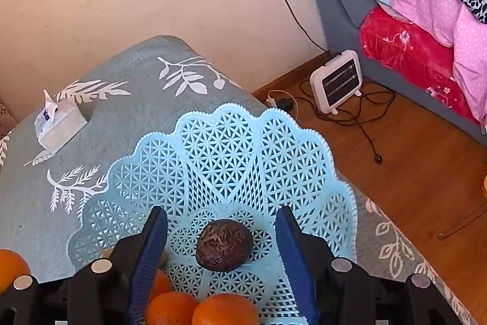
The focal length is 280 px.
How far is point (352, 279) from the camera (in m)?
0.068
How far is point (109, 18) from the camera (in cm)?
108.4
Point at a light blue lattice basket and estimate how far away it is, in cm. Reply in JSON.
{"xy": [228, 163], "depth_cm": 22.7}
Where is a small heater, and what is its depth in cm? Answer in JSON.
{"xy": [335, 81], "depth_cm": 124.2}
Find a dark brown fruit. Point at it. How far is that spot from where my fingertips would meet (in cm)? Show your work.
Where the fingertips would meet: at (221, 220), depth ~ 12.9 cm
Dark brown fruit: at (225, 239), depth ~ 17.5 cm
Ahead = object depth - fingertip depth = 17.5 - 12.9 = 4.6 cm
Right of the fingertips ~ 0.3 cm
Down from the fingertips ~ 2.6 cm
Total distance = sqrt(ahead**2 + right**2 + down**2) = sqrt(4.6**2 + 0.3**2 + 2.6**2) = 5.3 cm
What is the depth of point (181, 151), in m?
0.241
